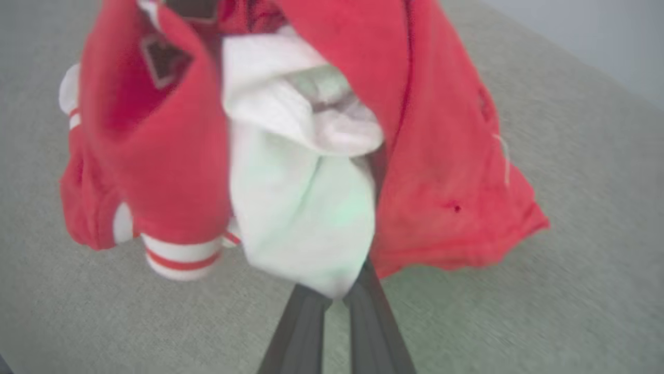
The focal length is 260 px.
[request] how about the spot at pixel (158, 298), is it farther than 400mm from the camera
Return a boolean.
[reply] false
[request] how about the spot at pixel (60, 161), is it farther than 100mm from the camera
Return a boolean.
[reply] true
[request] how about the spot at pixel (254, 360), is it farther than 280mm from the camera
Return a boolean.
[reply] false
